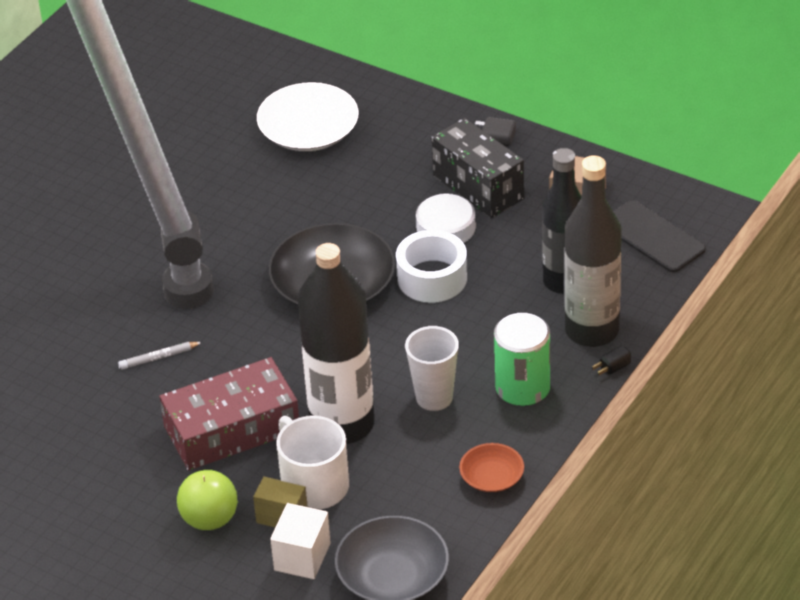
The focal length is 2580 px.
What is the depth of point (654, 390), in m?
2.837
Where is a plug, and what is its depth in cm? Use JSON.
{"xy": [499, 129], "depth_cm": 387.7}
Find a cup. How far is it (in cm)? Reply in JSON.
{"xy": [432, 366], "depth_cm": 342.1}
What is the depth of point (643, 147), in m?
5.003
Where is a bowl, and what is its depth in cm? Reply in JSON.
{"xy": [391, 558], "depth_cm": 330.2}
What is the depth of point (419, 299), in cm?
364.8
